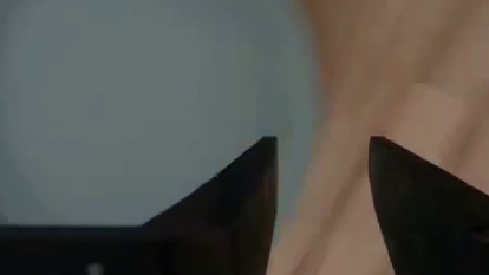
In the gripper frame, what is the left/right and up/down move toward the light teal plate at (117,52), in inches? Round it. Move the gripper 7 inches to the left and 1 inch down.
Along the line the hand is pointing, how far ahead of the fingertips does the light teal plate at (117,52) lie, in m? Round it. 0.22 metres more.
